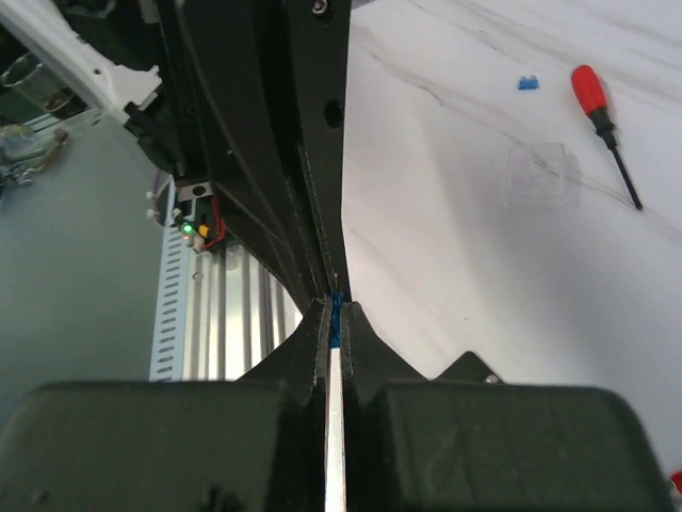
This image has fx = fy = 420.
more distant of the spot at pixel (607, 316) / the spot at pixel (525, 61)	spot at pixel (525, 61)
estimated depth of the spot at pixel (618, 382) (centimeters)	29.9
farther from lens, the spot at pixel (574, 325) or the spot at pixel (253, 161)	spot at pixel (574, 325)
the spot at pixel (311, 184) z-depth (centimeters)	14.4
